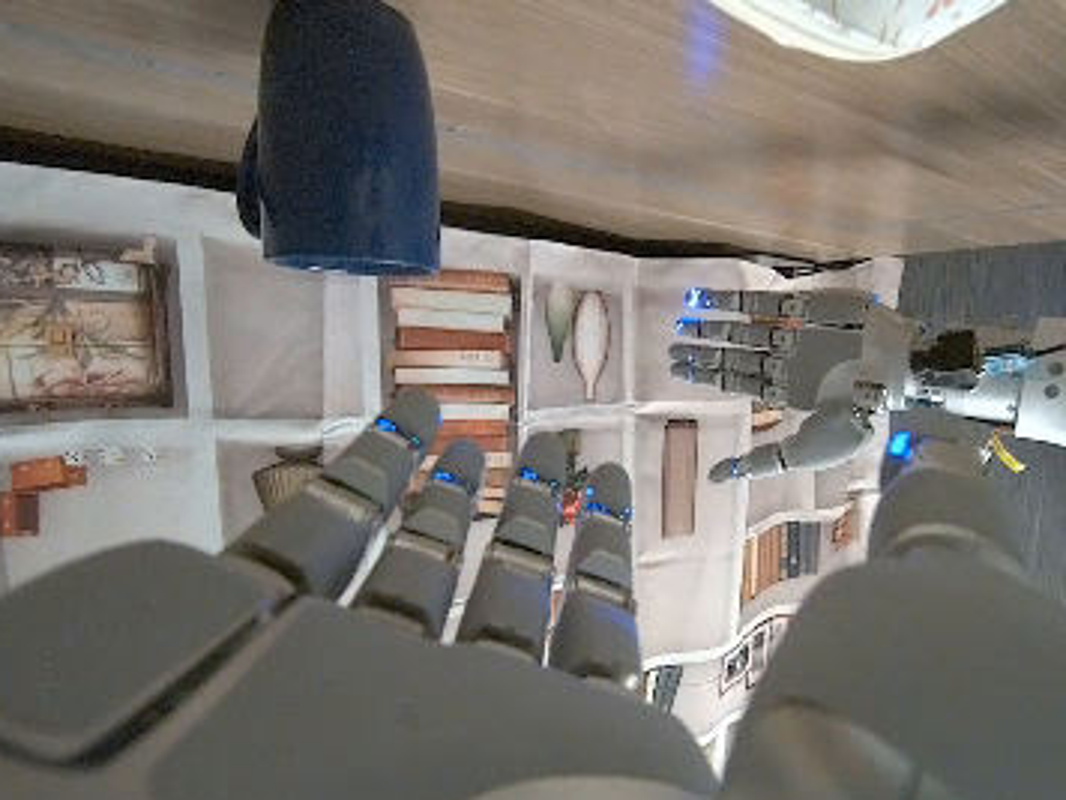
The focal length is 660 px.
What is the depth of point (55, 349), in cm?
52.2
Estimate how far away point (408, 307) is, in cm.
67.6
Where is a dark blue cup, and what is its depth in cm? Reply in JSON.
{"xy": [339, 199], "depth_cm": 29.5}
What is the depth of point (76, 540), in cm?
55.1
